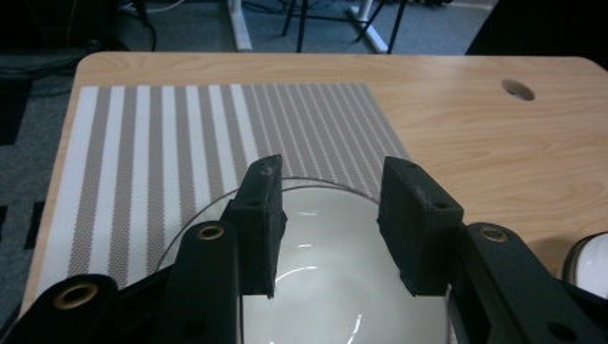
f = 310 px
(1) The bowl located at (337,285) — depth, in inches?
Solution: It's roughly 8.1 inches from the lens.
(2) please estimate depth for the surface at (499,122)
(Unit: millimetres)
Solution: It's about 386 millimetres away.
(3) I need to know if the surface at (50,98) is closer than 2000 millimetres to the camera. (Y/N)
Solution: Y.
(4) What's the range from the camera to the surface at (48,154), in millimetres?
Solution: Close to 954 millimetres.
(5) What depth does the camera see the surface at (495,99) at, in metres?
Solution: The surface at (495,99) sits about 0.418 metres away.
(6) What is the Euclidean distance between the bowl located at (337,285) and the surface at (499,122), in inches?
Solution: It comes to 12.5 inches.
